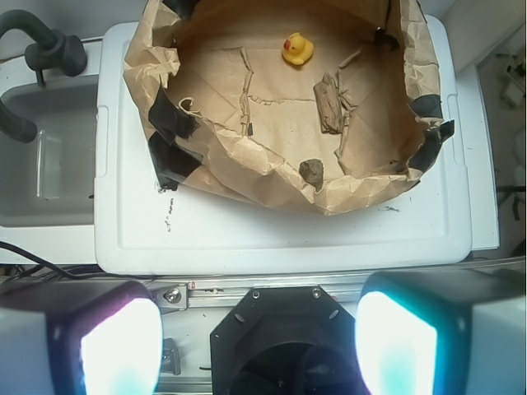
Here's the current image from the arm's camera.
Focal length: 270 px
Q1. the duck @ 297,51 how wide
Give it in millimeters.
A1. 31 mm.

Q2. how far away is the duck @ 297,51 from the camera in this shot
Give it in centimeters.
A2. 28.3 cm.

